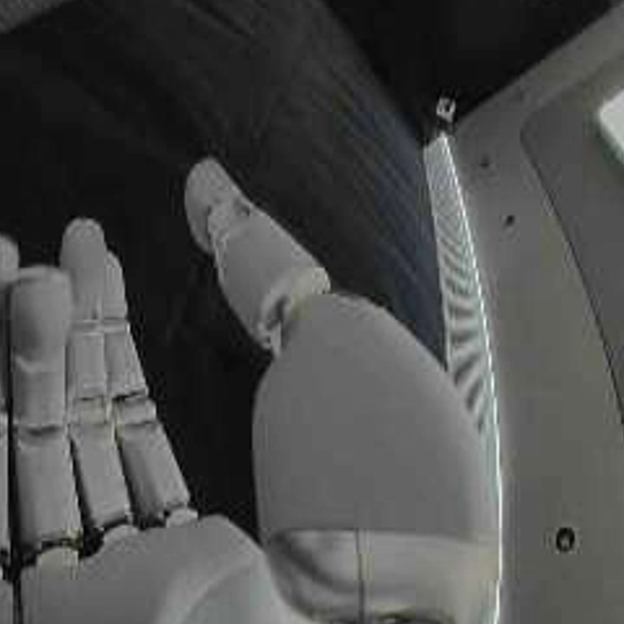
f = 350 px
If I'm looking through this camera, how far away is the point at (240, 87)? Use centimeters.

113.3 cm

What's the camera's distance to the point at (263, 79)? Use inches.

49.8 in

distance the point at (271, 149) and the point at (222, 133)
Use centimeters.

22.6 cm

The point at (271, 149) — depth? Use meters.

1.185 m

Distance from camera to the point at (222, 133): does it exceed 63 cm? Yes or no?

yes

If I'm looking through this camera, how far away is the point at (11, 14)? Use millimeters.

204 mm

